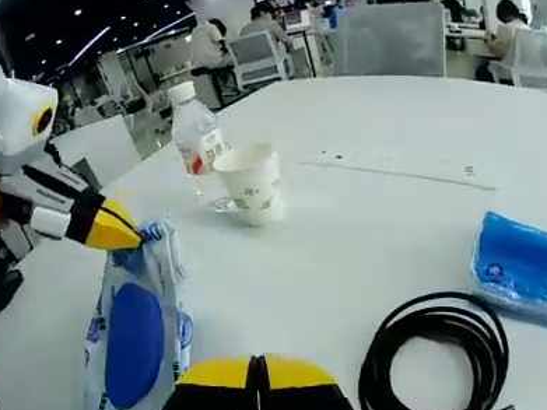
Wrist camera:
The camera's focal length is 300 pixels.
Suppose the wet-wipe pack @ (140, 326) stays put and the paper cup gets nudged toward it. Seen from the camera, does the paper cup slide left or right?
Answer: left
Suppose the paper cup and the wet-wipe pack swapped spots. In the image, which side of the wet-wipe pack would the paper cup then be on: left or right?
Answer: left
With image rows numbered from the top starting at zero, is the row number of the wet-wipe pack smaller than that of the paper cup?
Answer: no
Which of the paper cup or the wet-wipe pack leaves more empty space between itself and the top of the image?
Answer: the wet-wipe pack
